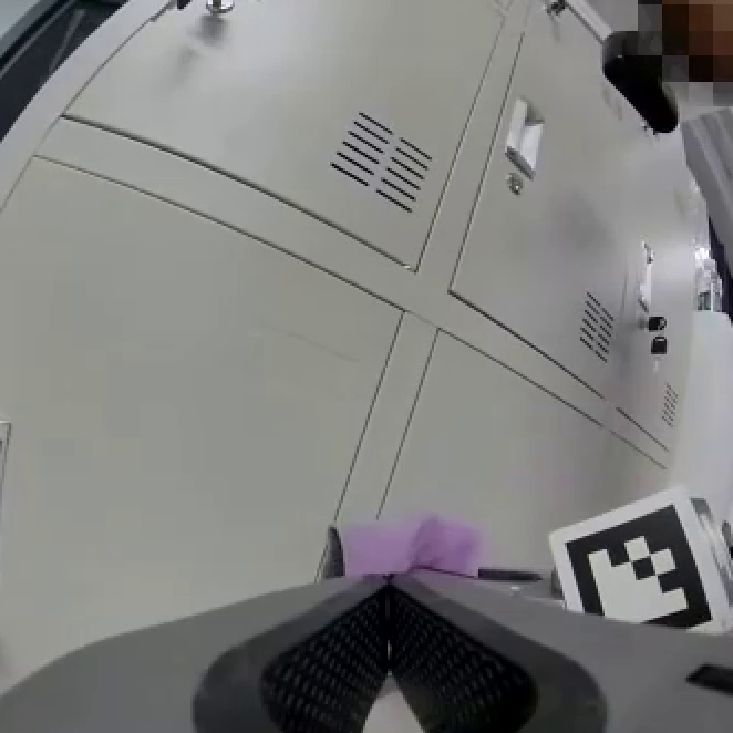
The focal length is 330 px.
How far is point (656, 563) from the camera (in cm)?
10.8
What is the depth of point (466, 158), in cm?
24.7
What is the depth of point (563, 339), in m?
0.316
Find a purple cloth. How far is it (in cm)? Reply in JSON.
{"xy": [421, 543], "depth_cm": 23.1}
